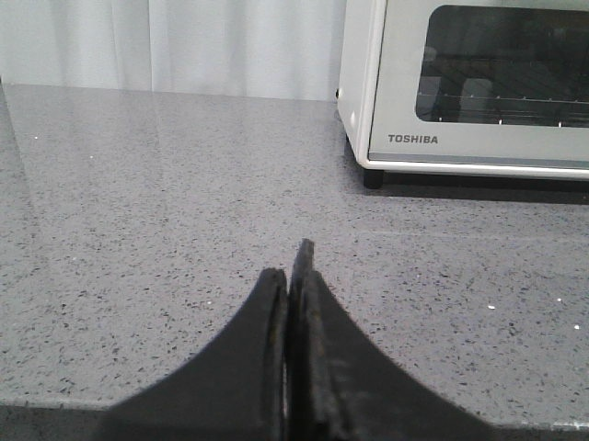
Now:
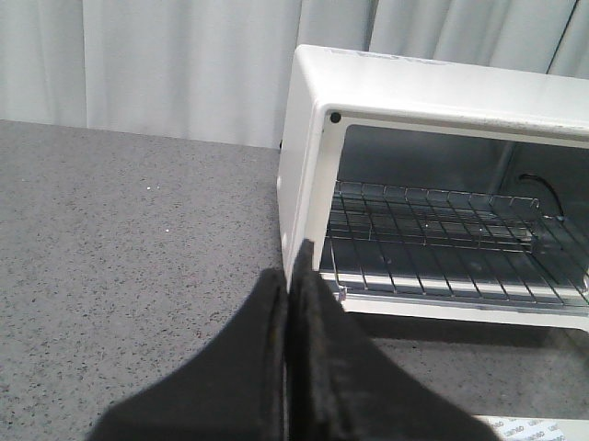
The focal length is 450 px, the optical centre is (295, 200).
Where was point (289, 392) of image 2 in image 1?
on the gripper
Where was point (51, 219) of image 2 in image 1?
[125, 140]
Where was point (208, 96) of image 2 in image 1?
[263, 52]
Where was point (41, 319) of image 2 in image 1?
[123, 194]
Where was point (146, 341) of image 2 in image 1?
[223, 207]
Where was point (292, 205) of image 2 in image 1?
[359, 76]
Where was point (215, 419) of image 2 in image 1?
on the gripper
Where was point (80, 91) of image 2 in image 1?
[145, 55]
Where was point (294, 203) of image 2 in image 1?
[362, 69]
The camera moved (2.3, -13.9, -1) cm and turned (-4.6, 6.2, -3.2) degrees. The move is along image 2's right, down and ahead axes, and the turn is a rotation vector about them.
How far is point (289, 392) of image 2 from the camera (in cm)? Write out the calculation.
Same point in image 1: it moves with the camera, so can't triangulate
Depth by eye ≈ 10.0 cm
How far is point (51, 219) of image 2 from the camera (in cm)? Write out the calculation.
Same point in image 1: (125, 140)
Lens distortion: small
Corrected for the turn = (125, 140) rotated by (4.6, -6.2, 3.2) degrees = (69, 87)
Shift in y = 87 - 219 = -132 px
Pixels from centre = 87 - 200 = -113 px
Depth = (focal length × move down - pixels from centre × move ahead) / shift = (450 × (-13.9) - (-113) × (-1)) / (-132) = (-6255 - 113) / (-132) = -6368 / (-132) = 48.2 cm
